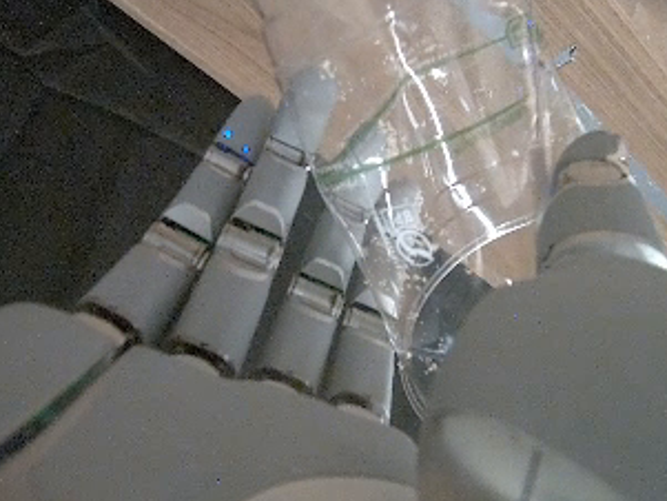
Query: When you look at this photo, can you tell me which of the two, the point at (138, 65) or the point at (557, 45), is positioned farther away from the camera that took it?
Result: point at (138, 65)
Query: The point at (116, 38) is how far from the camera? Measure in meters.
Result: 0.550
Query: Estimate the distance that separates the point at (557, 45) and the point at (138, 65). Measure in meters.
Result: 0.431
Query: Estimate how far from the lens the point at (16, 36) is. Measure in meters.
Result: 0.498
